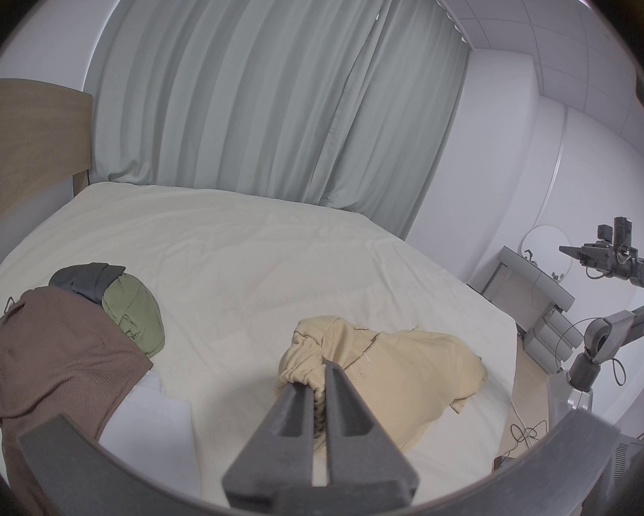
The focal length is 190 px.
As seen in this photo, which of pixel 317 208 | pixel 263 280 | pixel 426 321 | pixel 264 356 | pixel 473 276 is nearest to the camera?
pixel 264 356

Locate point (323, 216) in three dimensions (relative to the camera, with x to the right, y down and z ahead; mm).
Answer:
(13, -250, 1129)

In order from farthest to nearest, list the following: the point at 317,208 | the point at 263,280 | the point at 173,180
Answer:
1. the point at 317,208
2. the point at 173,180
3. the point at 263,280

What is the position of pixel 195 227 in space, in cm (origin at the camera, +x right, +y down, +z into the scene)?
(-39.0, -9.7, 51.1)

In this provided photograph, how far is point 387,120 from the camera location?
4.151 feet

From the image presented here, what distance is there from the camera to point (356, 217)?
1471mm

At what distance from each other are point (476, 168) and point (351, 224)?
5.274 ft

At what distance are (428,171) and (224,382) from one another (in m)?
2.287

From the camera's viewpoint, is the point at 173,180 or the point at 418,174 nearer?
the point at 173,180

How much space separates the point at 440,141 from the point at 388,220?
1.051 meters

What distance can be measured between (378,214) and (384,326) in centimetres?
155.2

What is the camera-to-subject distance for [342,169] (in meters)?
1.360

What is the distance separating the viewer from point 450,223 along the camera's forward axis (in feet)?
5.816

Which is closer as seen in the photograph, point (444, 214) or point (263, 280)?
point (263, 280)

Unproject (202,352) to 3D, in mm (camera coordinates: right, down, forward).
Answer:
(-171, 134, 222)

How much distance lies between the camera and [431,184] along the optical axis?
1854 millimetres

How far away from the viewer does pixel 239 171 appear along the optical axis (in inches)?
40.06

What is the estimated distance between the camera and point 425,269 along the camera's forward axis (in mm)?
879

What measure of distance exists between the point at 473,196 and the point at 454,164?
39.0 centimetres

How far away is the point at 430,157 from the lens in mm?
1675

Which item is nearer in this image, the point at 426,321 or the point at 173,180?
the point at 426,321

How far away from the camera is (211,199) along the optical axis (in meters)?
0.801

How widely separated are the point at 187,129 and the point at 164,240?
0.785 m
